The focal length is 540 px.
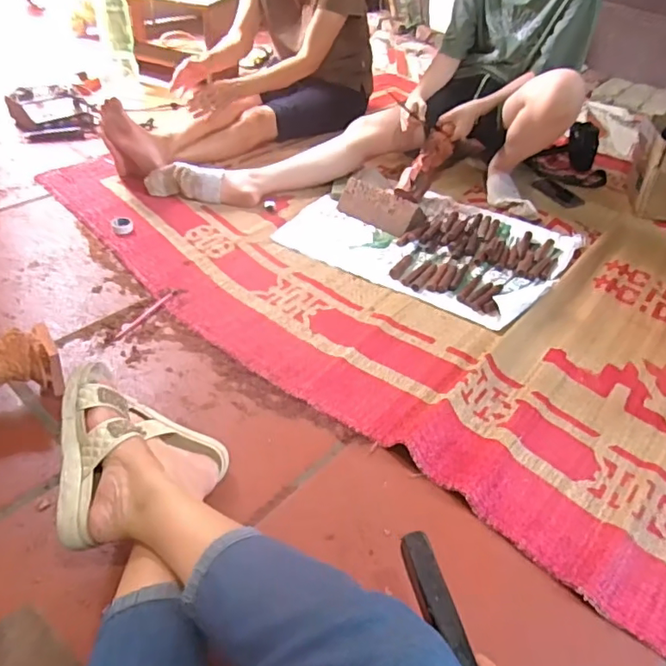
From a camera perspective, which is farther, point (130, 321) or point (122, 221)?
point (122, 221)

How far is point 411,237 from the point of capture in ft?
4.311

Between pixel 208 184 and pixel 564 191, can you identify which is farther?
pixel 564 191

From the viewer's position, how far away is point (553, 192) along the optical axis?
1.673 meters

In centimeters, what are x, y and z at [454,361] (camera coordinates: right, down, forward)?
(23.6, 5.5, 103.8)

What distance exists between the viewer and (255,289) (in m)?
1.157

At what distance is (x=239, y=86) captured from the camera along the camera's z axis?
1.493 m

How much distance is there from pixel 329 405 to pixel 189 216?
26.48 inches

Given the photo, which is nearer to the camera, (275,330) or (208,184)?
(275,330)

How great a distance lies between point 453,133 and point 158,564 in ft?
4.183

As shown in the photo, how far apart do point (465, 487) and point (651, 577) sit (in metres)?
0.275

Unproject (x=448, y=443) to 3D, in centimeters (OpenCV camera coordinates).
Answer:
(19.2, 18.3, 89.4)

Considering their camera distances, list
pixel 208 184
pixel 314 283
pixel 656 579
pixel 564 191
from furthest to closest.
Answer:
pixel 564 191, pixel 208 184, pixel 314 283, pixel 656 579

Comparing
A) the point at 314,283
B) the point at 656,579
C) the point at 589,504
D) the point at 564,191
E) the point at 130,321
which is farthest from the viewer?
the point at 564,191

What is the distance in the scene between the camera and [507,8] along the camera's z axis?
1.406 metres

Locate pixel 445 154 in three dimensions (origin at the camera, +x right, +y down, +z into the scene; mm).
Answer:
(307, -488, 1451)

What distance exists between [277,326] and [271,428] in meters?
0.249

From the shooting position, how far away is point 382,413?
935 millimetres

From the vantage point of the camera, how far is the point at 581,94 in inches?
45.96

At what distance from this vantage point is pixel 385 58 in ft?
7.362

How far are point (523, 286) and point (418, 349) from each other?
33.1 cm

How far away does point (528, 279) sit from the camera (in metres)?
1.235

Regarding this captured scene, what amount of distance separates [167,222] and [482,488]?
3.094ft
